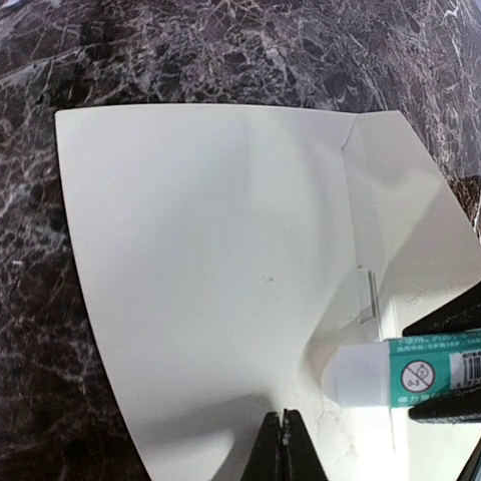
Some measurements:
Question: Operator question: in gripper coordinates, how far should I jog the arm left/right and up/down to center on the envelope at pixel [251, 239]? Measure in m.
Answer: left: 0.009 m, then up: 0.048 m

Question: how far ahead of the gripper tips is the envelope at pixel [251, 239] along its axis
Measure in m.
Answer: ~0.026 m

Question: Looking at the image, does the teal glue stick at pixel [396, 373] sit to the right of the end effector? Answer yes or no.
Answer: yes

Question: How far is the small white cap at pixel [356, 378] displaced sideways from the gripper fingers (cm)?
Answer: right: 2.1 cm

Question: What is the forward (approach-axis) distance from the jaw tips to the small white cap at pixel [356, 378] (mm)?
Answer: ~7 mm

